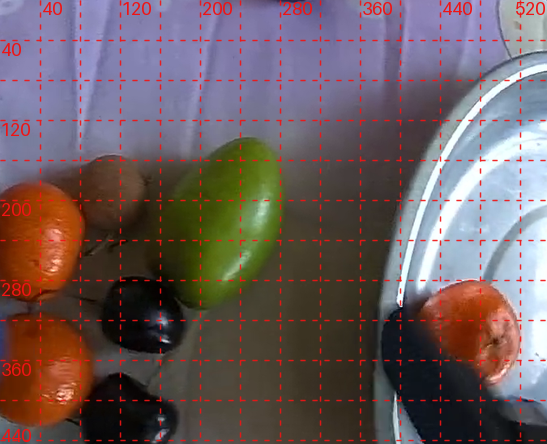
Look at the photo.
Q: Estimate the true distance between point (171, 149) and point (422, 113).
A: 10.0 centimetres
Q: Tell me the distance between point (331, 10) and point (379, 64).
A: 3.0 centimetres
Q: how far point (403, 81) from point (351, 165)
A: 4.4 centimetres
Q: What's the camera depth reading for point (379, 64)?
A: 19.0 centimetres
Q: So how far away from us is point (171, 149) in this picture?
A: 16.8 centimetres
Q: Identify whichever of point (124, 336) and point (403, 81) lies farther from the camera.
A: Point (403, 81)
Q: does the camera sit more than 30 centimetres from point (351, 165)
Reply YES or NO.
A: NO
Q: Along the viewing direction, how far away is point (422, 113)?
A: 19.0 centimetres
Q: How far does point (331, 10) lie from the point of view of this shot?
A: 19.1 centimetres
